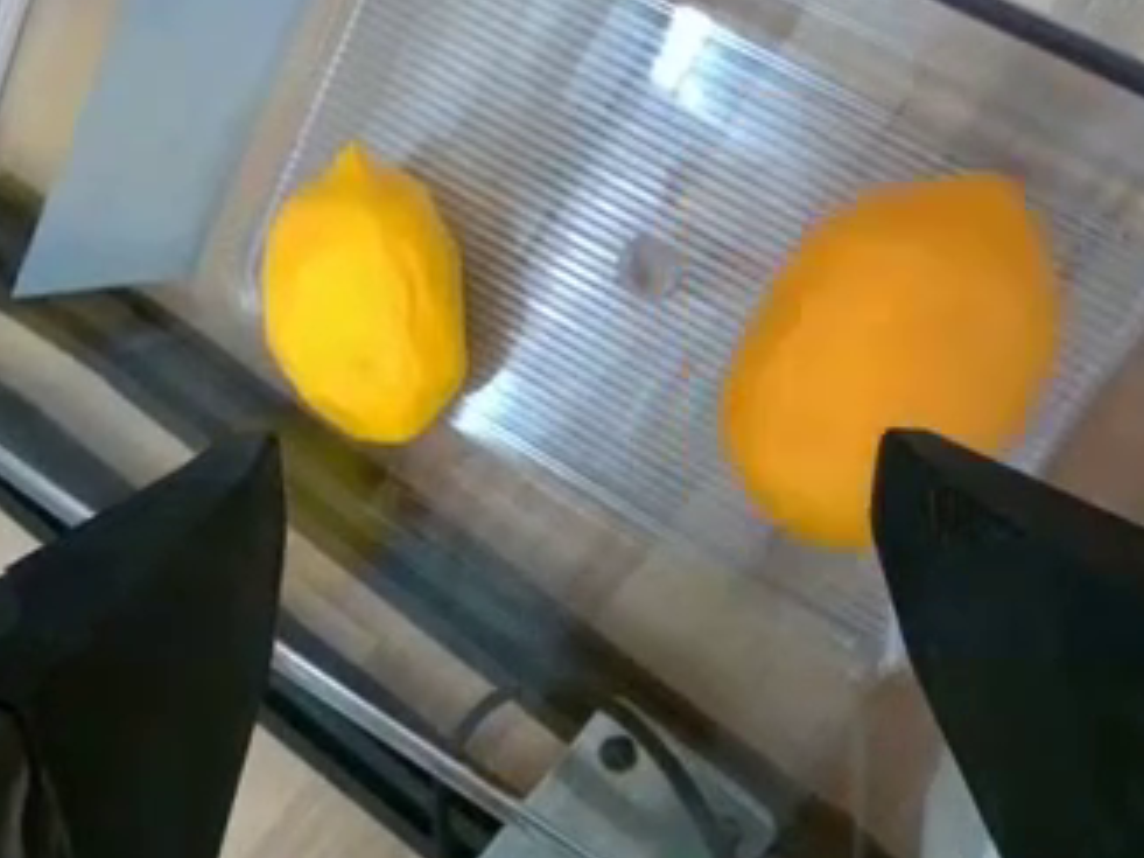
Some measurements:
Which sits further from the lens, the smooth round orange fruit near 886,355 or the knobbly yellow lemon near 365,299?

The knobbly yellow lemon

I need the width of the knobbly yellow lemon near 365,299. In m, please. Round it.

0.05 meters

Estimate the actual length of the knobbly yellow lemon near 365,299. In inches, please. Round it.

3 inches

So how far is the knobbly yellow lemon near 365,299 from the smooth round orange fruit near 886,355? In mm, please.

112 millimeters

